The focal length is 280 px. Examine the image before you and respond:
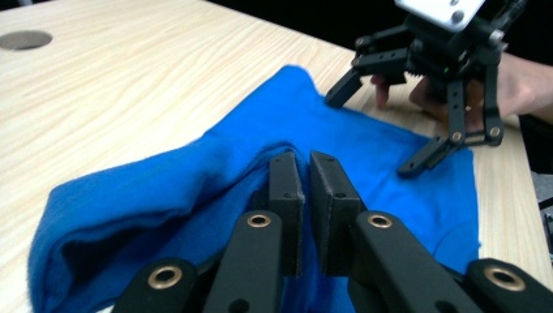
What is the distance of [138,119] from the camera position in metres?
0.240

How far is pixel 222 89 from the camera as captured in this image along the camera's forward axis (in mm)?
287

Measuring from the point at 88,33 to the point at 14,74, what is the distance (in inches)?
4.10

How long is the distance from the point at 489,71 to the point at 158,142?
25.1 centimetres

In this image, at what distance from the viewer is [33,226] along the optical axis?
0.539 ft

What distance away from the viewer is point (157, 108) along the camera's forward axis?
9.95 inches

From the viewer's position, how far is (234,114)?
0.253 metres

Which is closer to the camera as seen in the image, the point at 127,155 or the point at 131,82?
the point at 127,155

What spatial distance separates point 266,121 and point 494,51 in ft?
0.583

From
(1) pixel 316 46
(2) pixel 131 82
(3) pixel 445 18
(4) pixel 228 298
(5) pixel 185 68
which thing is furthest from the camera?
(1) pixel 316 46

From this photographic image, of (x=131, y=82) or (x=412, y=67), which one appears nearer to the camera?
(x=412, y=67)

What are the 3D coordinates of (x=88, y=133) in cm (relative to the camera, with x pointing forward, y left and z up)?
(22.1, 14.8, 1.8)

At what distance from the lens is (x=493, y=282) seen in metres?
0.053

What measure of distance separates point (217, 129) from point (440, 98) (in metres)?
0.214

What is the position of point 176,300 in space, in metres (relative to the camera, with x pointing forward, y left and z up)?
(0.050, 0.018, -0.026)

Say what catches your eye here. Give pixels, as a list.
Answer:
- blue cloth (196,176)

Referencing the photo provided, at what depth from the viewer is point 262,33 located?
398 mm

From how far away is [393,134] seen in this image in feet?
0.869
